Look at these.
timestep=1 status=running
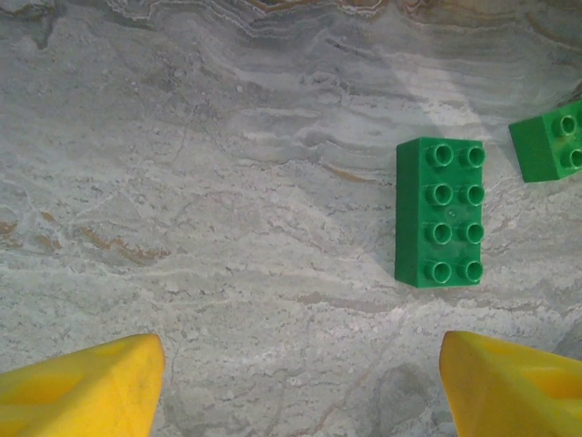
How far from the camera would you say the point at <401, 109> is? 166 millimeters
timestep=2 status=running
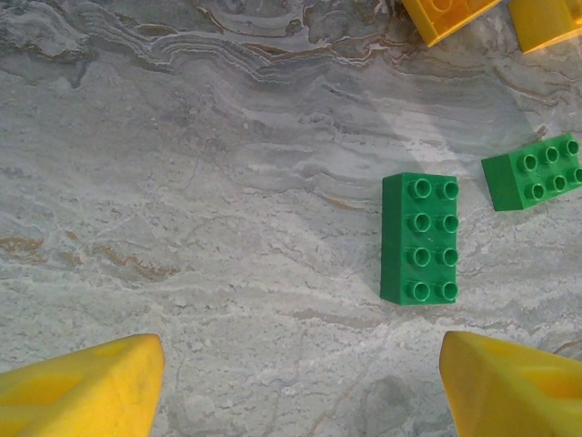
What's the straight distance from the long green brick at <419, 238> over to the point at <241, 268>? 86 millimeters
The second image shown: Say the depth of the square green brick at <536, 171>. 192 millimeters
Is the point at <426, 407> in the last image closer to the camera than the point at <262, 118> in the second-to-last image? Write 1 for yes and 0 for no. 0
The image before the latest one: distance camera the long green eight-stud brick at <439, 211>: 151 millimeters
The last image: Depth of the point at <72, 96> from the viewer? 149 millimeters
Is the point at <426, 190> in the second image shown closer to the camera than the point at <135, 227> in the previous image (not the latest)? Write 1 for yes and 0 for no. 0
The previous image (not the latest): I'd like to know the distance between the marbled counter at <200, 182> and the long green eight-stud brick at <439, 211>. 100 millimeters
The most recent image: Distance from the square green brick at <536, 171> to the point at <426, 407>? 141 millimeters
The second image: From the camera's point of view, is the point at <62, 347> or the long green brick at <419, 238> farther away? The long green brick at <419, 238>
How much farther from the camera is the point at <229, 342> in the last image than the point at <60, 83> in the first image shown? 31 millimeters
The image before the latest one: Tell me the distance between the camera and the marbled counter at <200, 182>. 145 millimeters
